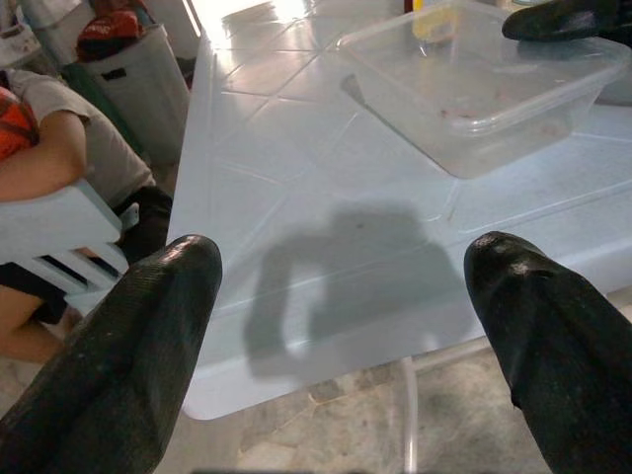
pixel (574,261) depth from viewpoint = 178 mm.
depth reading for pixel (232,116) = 402 mm.
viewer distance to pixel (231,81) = 480 mm.
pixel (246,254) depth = 242 mm.
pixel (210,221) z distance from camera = 276 mm.
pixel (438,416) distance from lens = 831 mm.
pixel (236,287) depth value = 223 mm.
